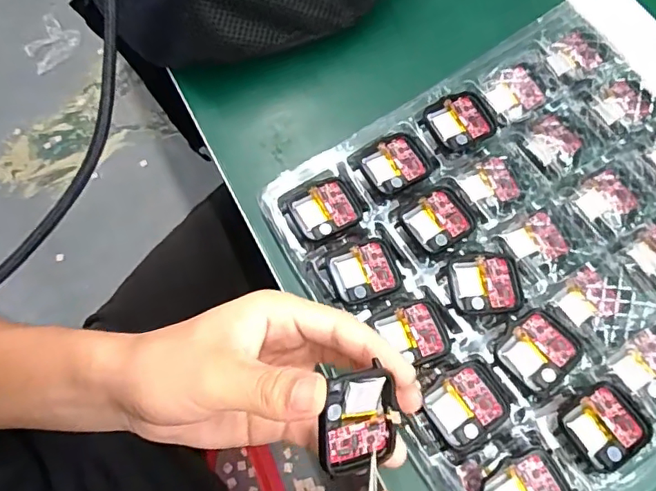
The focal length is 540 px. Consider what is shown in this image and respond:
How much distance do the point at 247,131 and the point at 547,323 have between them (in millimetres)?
249

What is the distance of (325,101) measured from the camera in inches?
16.54

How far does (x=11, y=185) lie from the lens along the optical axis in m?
1.225

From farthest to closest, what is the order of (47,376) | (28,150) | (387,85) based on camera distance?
(28,150)
(387,85)
(47,376)

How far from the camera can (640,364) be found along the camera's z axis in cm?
30.6

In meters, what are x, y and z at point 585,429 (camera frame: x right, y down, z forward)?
(0.139, 0.099, 0.288)

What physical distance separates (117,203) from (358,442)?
1131 millimetres

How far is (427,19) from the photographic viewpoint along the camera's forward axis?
1.460ft

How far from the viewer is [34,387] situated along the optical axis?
297 millimetres

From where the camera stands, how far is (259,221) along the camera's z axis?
0.391m

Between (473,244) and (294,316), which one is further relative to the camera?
(473,244)

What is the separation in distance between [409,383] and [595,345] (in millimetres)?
141

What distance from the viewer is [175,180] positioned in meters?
1.267

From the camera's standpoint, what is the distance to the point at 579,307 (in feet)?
1.059

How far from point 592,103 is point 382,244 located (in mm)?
178

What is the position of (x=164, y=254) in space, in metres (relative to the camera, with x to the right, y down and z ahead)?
(-0.181, 0.010, 0.595)

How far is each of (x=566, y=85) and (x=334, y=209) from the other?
0.186 meters

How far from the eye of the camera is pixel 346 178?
359mm

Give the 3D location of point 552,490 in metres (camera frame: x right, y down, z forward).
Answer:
(0.116, 0.127, 0.278)

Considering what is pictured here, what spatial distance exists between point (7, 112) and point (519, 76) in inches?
51.22

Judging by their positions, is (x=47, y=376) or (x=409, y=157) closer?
(x=47, y=376)

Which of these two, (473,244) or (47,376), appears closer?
(47,376)

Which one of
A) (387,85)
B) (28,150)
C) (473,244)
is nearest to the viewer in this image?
(473,244)
